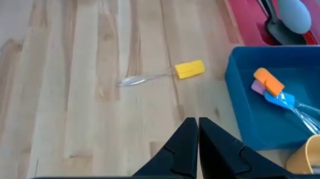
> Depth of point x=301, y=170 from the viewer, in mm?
324 millimetres.
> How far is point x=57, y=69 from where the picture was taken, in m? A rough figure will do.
0.44 metres.
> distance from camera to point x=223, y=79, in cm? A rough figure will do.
46 centimetres.
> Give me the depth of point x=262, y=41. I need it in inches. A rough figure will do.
17 inches.
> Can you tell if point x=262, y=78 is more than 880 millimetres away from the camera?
Nope.
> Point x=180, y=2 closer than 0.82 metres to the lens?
Yep.
